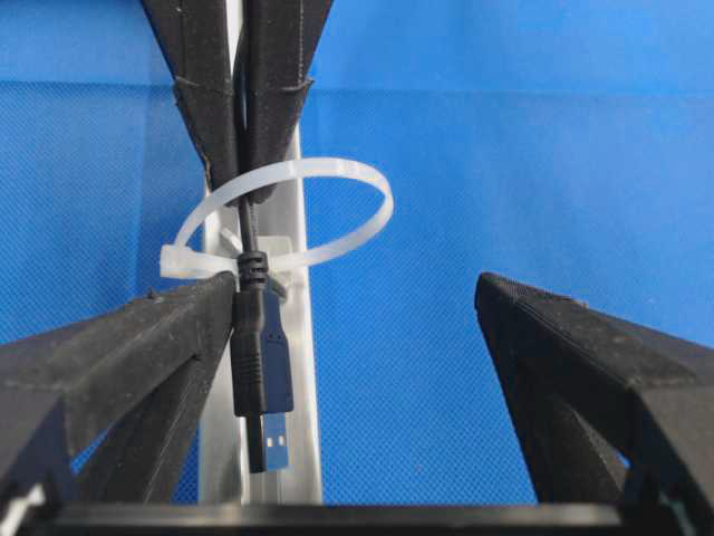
more distant: the surface at [304, 393] or the surface at [349, 27] - The surface at [349, 27]
depth reading for the surface at [392, 74] - 27.2 cm
the surface at [374, 485] camera distance - 19.1 cm
measured distance the surface at [304, 393] to the surface at [671, 296] - 13.6 cm
the surface at [671, 296] depth estimate - 23.5 cm
distance the surface at [392, 74] to the surface at [655, 293] - 12.4 cm
Distance (the surface at [309, 133], the surface at [374, 485]) - 12.5 cm
